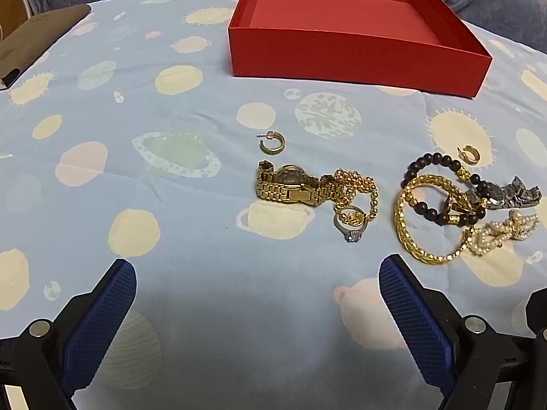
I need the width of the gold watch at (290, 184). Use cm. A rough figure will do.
2

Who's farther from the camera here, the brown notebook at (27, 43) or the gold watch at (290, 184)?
brown notebook

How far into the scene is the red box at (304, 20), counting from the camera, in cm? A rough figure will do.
34

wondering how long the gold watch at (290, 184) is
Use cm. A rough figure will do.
5

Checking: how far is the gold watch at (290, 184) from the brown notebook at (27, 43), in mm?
442

